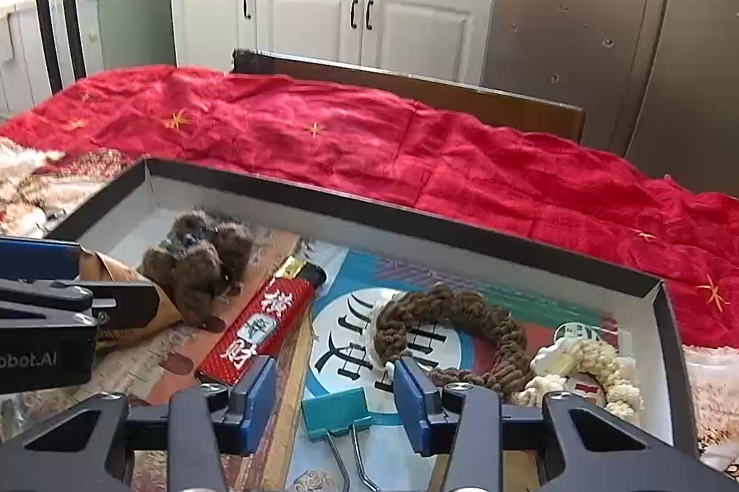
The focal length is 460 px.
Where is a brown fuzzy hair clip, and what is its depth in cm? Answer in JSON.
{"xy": [203, 257], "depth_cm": 20.7}
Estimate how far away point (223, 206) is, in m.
0.275
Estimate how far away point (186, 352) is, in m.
0.205
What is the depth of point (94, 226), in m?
0.248
